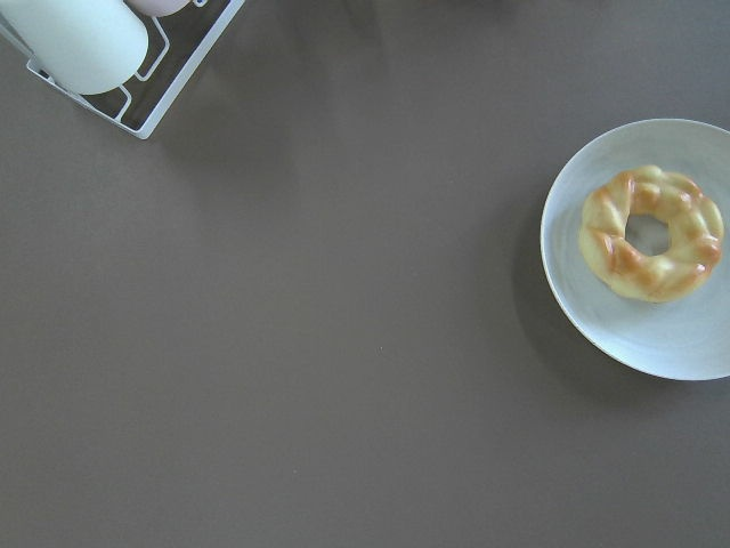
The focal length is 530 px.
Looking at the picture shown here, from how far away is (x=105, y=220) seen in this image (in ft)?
1.470

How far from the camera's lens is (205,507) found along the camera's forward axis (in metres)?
0.397

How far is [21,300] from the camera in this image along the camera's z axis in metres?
0.438

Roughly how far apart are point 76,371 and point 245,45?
313 millimetres

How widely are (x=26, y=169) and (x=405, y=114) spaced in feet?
1.094

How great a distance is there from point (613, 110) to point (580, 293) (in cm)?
16.3

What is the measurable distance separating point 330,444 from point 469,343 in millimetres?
131

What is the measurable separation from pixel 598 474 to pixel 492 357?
0.111m

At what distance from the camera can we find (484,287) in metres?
0.419

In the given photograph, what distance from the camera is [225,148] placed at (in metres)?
0.455

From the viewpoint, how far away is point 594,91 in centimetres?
44.7

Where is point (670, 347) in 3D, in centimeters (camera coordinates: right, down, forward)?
(22.5, 5.2, 39.2)

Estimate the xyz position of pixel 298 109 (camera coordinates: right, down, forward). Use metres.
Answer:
(-0.058, -0.145, 0.459)

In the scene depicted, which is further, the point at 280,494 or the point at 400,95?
the point at 400,95

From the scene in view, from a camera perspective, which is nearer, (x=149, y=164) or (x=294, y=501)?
(x=294, y=501)

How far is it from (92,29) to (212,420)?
287 mm

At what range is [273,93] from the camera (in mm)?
463

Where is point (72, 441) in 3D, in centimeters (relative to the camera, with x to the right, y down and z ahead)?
(-22.8, 12.8, 41.3)

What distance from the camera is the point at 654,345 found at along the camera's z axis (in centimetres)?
39.3

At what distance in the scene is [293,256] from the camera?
1.418 ft

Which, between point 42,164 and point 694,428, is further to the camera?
point 42,164
